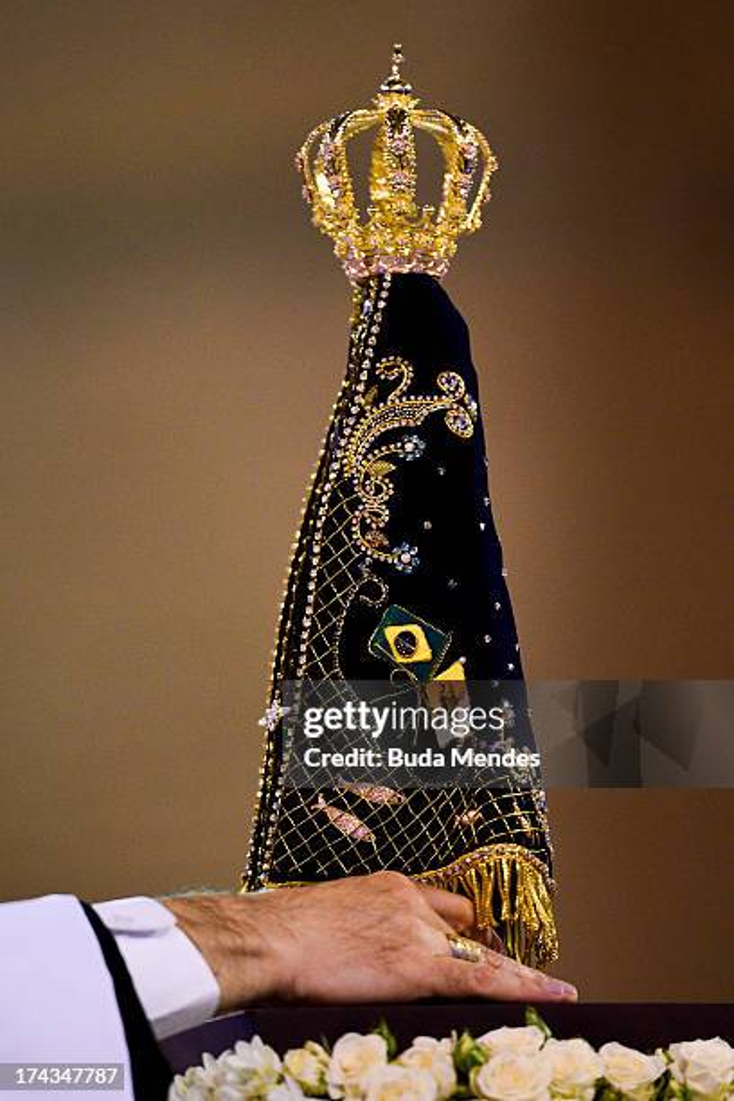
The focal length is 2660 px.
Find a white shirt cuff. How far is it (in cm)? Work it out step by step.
Pixel: (162, 965)
Endpoints: (121, 898), (198, 1024)
Size in pixels = sqrt((198 - 121)**2 + (1024 - 898)**2) = 148 px
Physical size ~ 6.6 cm
Distance = focal length * physical size / size in pixels = 2660 * 6.6 / 148 = 118.6 cm
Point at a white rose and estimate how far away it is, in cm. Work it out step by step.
Pixel: (400, 1083)
Endpoints: (364, 1082), (436, 1087)
Size in pixels = sqrt((436 - 364)**2 + (1087 - 1082)**2) = 72 px
Physical size ~ 3.2 cm
Distance = focal length * physical size / size in pixels = 2660 * 3.2 / 72 = 118.2 cm
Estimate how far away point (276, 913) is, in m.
1.24
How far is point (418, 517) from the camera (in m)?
1.52
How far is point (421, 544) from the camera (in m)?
1.52
